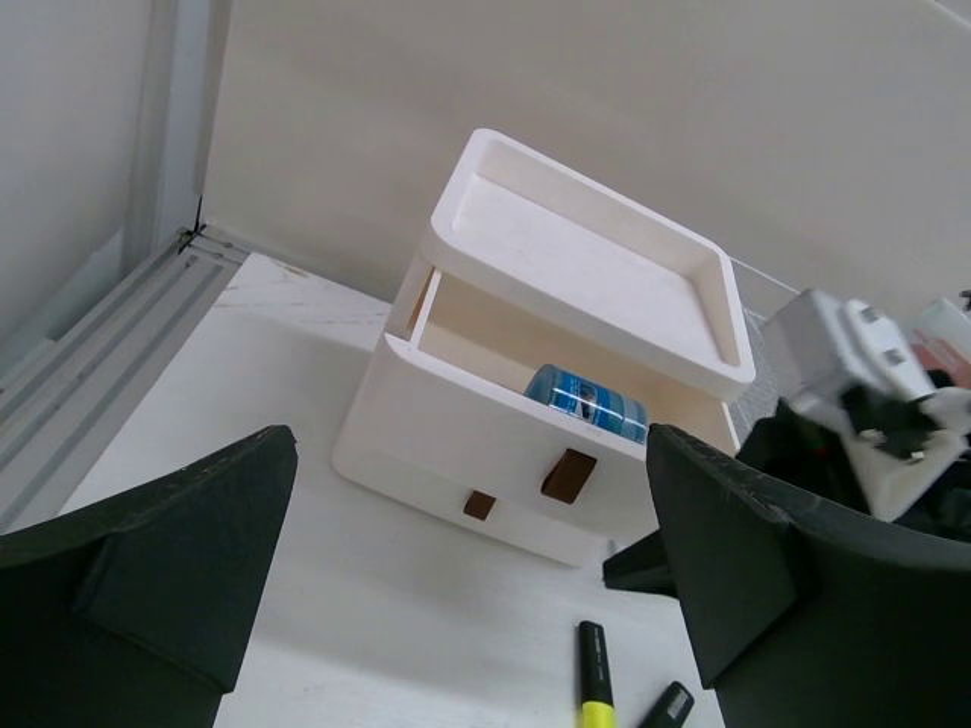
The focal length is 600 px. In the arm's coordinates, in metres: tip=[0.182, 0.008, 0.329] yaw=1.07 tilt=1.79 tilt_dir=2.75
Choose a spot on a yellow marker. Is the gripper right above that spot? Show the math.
Yellow marker: pixel (595, 671)
Where the gripper would land: below the picture
Gap right in the picture ≈ 0.242 m
Gap up in the picture ≈ 0.129 m
Picture right, in the arm's axes = (cos(yaw), sin(yaw)) = (cos(1.07), sin(1.07)) = (0.480, 0.877)
Picture up, in the arm's axes = (-sin(yaw), cos(yaw)) = (-0.877, 0.480)
Move = gap right · picture right + gap up · picture up = 0.242 · (0.480, 0.877) + 0.129 · (-0.877, 0.480) = (0.003, 0.274) m
New position = tip + move = (0.182, 0.008) + (0.003, 0.274) = (0.185, 0.282) m
Length of the move = √(0.003² + 0.274²) = 0.274 m
Lined up (within 0.02 m)? 0.274 ≥ 0.02, so no
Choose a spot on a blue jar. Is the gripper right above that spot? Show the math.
Blue jar: pixel (568, 393)
Where the gripper would land: below the picture
Gap right in the picture ≈ 0.103 m
Gap up in the picture ≈ 0.178 m
Picture right, in the arm's axes = (cos(yaw), sin(yaw)) = (cos(1.07), sin(1.07)) = (0.480, 0.877)
Picture up, in the arm's axes = (-sin(yaw), cos(yaw)) = (-0.877, 0.480)
Move = gap right · picture right + gap up · picture up = 0.103 · (0.480, 0.877) + 0.178 · (-0.877, 0.480) = (-0.107, 0.176) m
New position = tip + move = (0.182, 0.008) + (-0.107, 0.176) = (0.075, 0.184) m
Length of the move = √((-0.107)² + 0.176²) = 0.206 m
Lined up (within 0.02 m)? 0.206 ≥ 0.02, so no
